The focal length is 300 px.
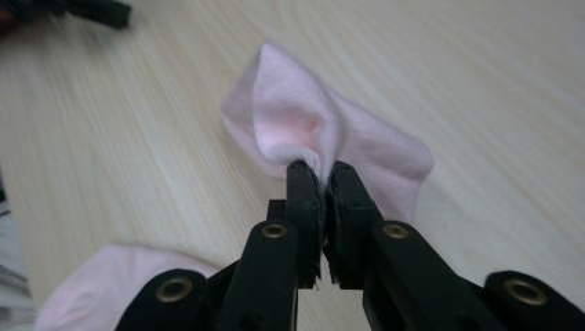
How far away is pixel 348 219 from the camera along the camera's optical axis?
0.250ft

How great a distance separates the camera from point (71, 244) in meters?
0.198

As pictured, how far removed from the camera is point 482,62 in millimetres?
206

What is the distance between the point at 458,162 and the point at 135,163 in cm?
21.6

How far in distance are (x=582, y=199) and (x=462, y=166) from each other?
0.216 ft

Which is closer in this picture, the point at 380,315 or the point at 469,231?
the point at 380,315

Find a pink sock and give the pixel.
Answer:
[311,130]

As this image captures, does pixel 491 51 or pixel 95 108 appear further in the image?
pixel 95 108

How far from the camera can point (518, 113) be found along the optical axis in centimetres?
19.2

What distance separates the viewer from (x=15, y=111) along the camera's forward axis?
0.238 metres

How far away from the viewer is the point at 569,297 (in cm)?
15.8

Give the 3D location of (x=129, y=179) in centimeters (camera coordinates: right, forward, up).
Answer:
(-11.3, 20.8, -1.0)

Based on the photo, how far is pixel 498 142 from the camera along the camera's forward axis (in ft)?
0.616

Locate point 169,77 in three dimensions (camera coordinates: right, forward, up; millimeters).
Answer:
(-95, 232, 68)

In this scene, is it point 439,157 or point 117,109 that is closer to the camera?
point 439,157

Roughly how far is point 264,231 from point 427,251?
3.6cm

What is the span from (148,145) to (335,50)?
0.504ft

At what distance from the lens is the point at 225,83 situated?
22.4cm
